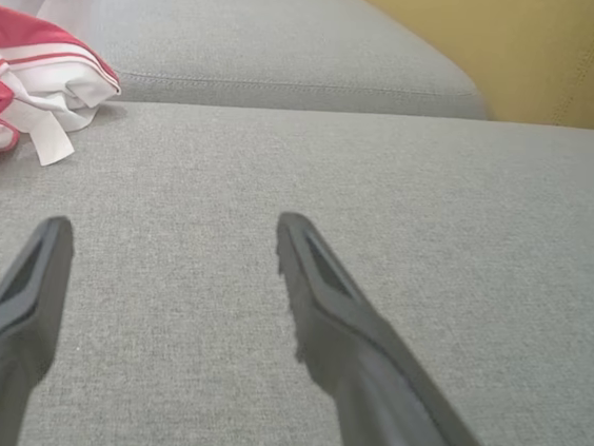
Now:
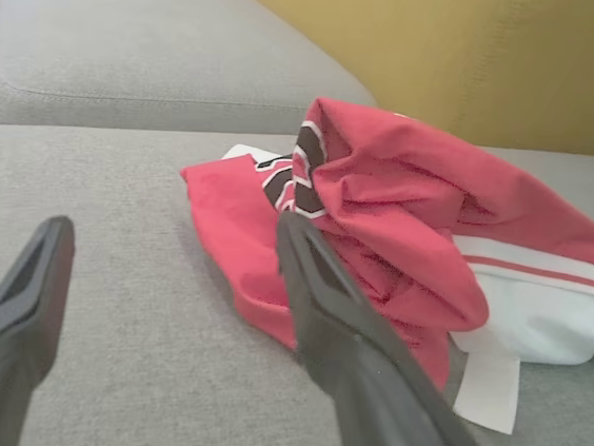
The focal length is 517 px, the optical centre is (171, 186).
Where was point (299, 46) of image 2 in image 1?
[393, 32]
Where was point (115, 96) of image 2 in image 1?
[212, 78]
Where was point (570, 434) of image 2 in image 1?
out of view
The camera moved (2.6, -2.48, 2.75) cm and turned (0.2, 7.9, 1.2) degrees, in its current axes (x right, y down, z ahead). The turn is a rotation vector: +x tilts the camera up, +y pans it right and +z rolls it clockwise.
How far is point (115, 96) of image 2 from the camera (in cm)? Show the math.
In image 1: (212, 78)
Lens distortion: small
With the camera's turn undone = (212, 78) rotated by (-0.2, -7.9, -1.2) degrees = (138, 80)
Shift in x = 138 - 115 = 23 px
Pixels from centre = 138 - 171 = -33 px
Depth = (focal length * move right - pixels from centre * move ahead) / shift = (517 * 2.6 - (-33) * 2.75) / 23 = (1344.2 - (-90.75)) / 23 = 1434.95 / 23 = 62.4 cm
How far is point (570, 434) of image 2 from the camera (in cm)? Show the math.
In image 1: out of view, so can't triangulate
Depth ~ 23.5 cm
